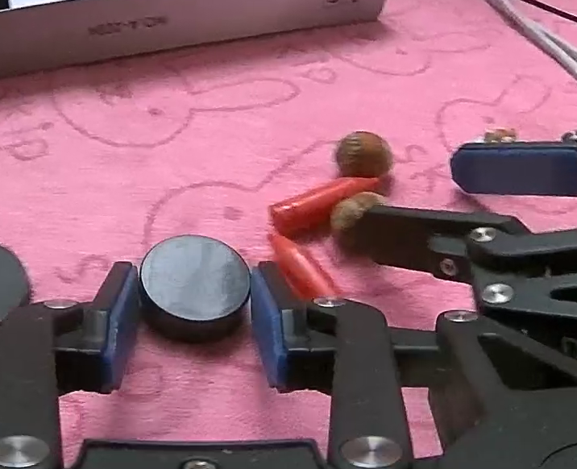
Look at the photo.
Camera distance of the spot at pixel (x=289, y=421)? approx. 6.3 inches
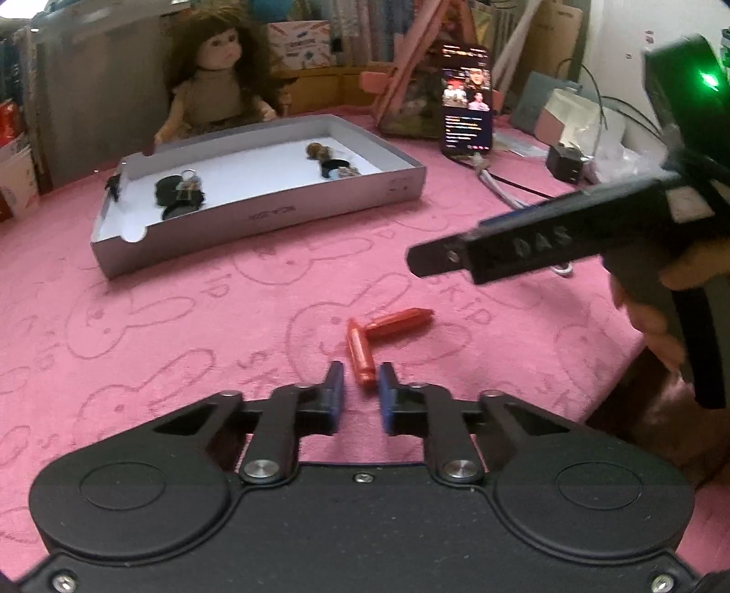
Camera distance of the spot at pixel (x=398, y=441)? approx. 5.9 inches
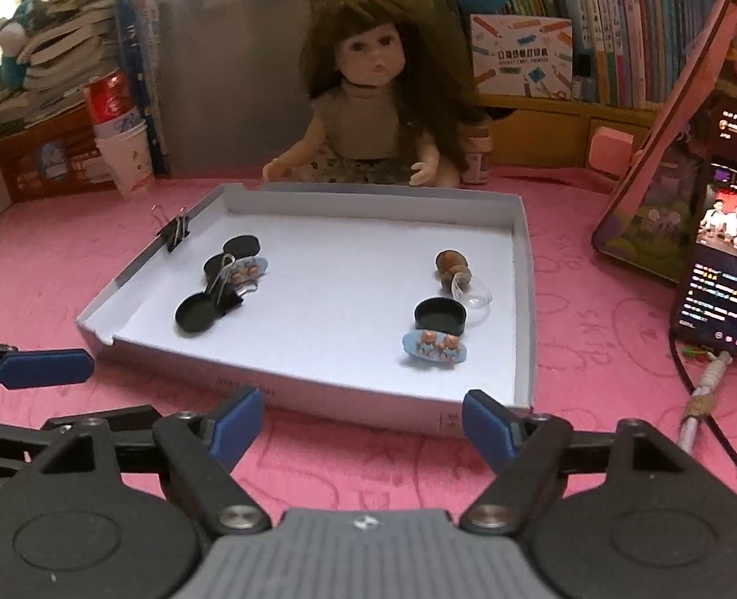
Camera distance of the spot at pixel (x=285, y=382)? approx. 8.6 inches
